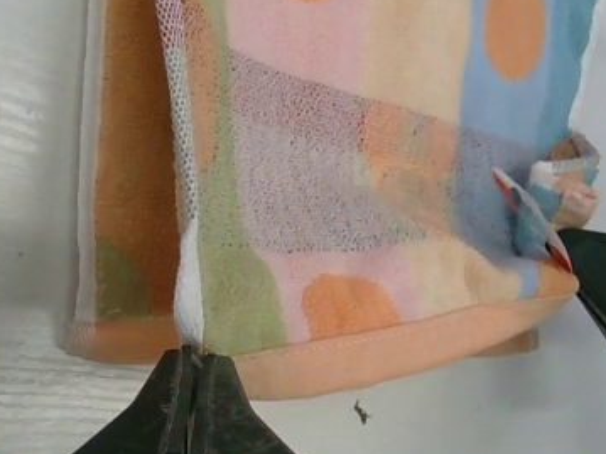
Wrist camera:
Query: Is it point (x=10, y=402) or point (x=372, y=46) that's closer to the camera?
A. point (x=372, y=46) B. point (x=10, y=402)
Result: B
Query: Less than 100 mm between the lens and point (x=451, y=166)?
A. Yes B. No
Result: B
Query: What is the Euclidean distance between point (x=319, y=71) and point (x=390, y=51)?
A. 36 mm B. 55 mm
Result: A
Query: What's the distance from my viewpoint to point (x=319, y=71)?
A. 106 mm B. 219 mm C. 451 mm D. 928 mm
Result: B
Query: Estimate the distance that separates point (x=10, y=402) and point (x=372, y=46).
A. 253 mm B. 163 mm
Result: B
